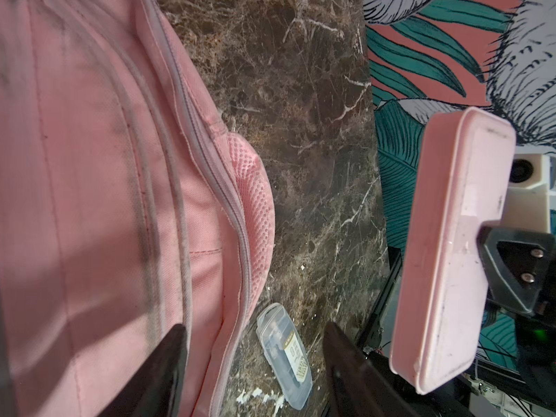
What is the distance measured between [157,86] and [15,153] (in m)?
0.069

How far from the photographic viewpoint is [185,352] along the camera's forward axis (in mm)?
91

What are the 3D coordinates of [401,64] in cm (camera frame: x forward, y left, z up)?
(50.1, -24.9, 27.6)

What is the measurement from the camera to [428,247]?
18.5 cm

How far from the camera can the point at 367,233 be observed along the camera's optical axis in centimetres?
48.8

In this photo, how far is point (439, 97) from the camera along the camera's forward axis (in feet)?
1.609

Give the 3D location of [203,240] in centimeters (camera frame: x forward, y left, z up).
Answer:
(14.4, 4.8, -1.9)

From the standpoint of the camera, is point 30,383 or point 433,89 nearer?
point 30,383

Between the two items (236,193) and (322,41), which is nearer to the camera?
(236,193)

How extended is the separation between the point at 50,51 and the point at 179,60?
0.192ft

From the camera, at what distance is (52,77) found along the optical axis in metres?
0.074

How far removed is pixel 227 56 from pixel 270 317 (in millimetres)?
246

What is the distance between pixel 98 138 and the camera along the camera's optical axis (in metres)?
0.086

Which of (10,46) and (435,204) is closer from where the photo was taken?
(10,46)

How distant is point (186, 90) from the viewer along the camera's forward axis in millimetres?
118

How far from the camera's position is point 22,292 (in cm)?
6.8

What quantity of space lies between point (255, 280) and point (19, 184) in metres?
0.133

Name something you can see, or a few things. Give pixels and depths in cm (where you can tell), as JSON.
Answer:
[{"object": "zip", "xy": [214, 173], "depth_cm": 13.1}, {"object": "clear box", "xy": [285, 355]}]
